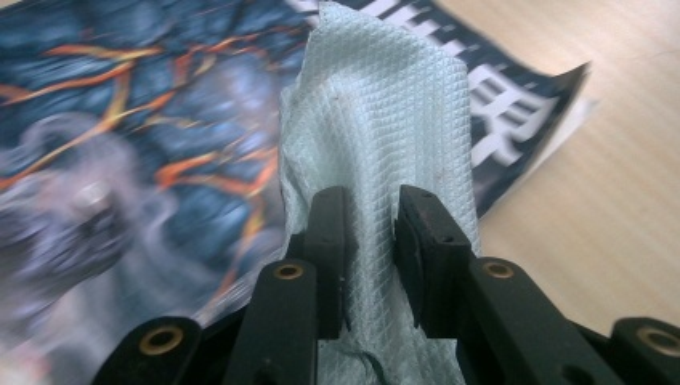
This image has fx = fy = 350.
What's the 3D distance the spot at 433,37 to the spot at 639,141? Use cm. No need to be exact.

Around 10 cm, point to point.

Which is farther from the spot the photo was taken from, the spot at 639,141 or the spot at 502,153?

Looks like the spot at 639,141.

Any idea how far the spot at 97,32 is from the spot at 502,153? Use cm. No need to be exact.

roughly 16 cm

Estimate how far from the lens the spot at 587,246 is. Use cm. No need to be exact.

Depth: 13 cm.

For the log: distance between the spot at 554,82 and the spot at 587,246? Use cm. No need to be exact.

Best guess: 7 cm.

distance camera the spot at 643,313
Use cm. No need to be exact.

It's 12 cm away.

How far off is the spot at 433,37 from whoever took this picture? Use cm. No need to be exact.

Around 15 cm.

